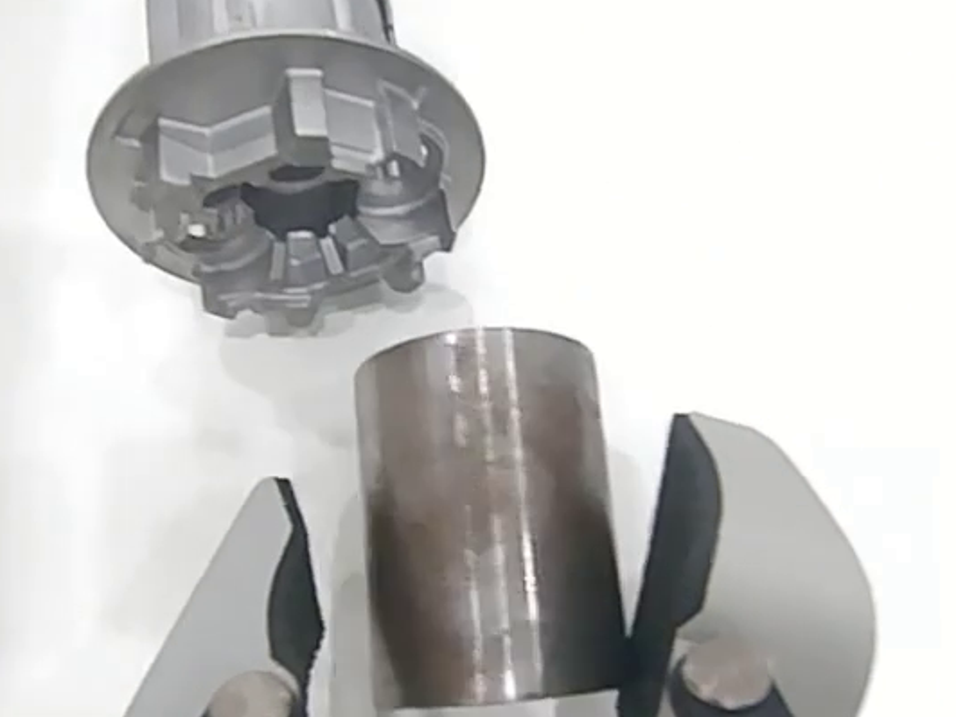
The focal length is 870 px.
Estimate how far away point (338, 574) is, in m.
0.15
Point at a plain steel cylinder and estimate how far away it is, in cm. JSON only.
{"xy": [486, 457], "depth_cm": 10.9}
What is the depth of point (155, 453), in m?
0.16
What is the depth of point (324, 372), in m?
0.16
